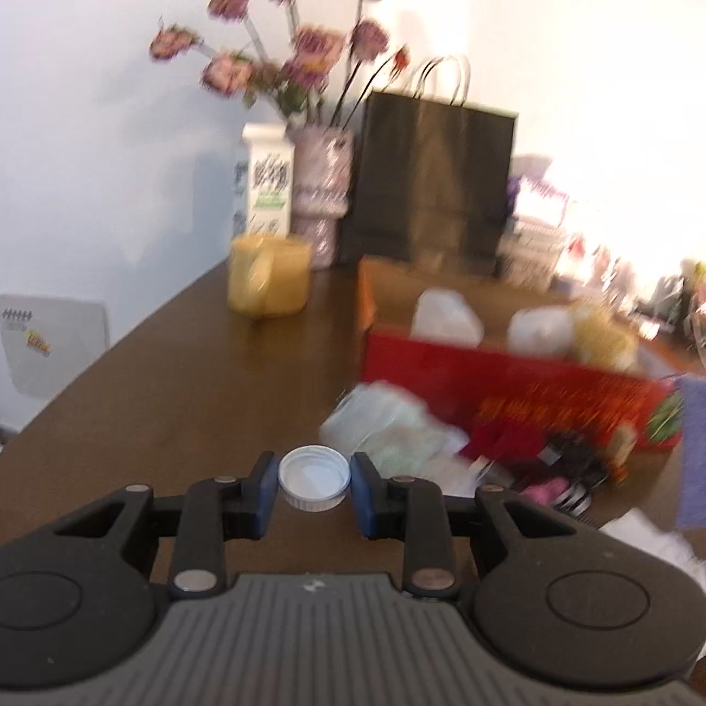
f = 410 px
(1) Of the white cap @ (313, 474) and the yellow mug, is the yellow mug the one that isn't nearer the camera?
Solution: Yes
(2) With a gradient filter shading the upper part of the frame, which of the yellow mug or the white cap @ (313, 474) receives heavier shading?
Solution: The yellow mug
